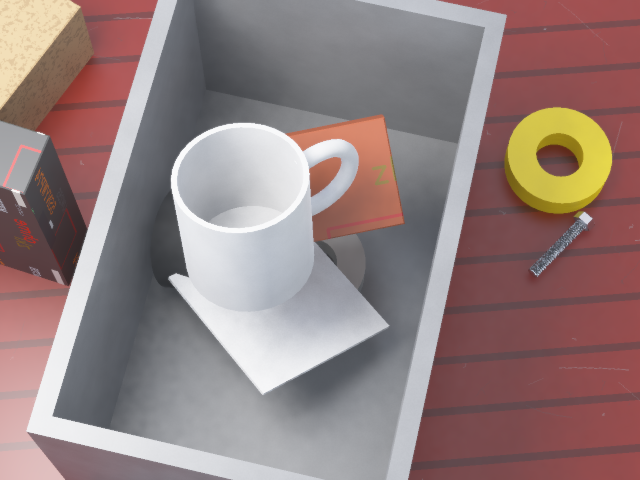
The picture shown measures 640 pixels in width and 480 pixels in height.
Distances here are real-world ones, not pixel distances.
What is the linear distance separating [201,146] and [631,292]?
13.12 inches

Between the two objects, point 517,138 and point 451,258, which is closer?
point 451,258

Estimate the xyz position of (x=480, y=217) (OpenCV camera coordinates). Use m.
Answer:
(0.108, -0.015, 1.002)

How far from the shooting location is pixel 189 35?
926mm

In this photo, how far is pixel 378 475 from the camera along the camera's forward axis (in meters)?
0.938

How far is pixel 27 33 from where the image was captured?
0.971 meters

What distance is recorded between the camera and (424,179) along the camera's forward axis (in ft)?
3.306

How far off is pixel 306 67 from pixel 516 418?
26.4cm

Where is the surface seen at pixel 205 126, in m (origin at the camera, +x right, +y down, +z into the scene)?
(-0.079, -0.078, 1.020)

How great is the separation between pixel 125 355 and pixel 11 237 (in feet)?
0.345

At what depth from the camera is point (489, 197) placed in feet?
3.303

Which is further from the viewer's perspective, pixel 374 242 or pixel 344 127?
pixel 374 242

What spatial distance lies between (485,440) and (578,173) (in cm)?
19.1

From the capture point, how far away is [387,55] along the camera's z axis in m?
0.920

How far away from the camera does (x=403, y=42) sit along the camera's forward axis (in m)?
0.900

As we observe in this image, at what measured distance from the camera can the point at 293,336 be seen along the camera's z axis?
0.913 m

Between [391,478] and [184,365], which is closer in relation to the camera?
[391,478]
